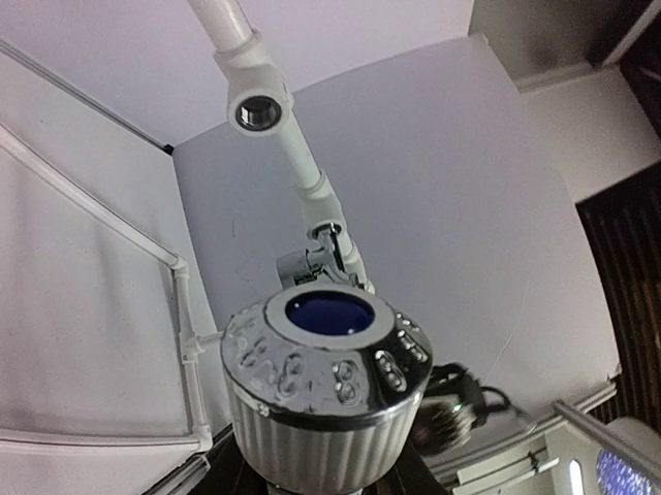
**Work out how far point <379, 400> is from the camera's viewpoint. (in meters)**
Around 0.051 m

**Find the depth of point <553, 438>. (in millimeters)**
Around 3372 mm

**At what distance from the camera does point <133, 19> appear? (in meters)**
Around 0.485 m

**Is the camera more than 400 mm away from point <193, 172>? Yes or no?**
Yes

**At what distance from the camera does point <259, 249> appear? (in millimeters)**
Around 867 mm

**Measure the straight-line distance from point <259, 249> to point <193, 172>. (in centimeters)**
Around 29.9 cm

